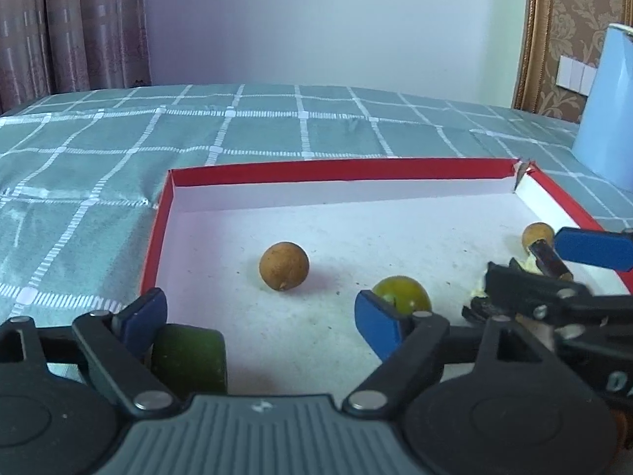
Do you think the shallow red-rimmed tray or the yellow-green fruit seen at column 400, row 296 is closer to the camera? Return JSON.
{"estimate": "yellow-green fruit"}
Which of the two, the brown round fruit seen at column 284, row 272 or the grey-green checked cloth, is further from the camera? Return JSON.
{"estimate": "grey-green checked cloth"}
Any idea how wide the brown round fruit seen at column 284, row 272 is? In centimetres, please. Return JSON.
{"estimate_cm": 2.7}
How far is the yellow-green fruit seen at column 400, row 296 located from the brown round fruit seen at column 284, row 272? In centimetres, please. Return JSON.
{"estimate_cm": 6.4}
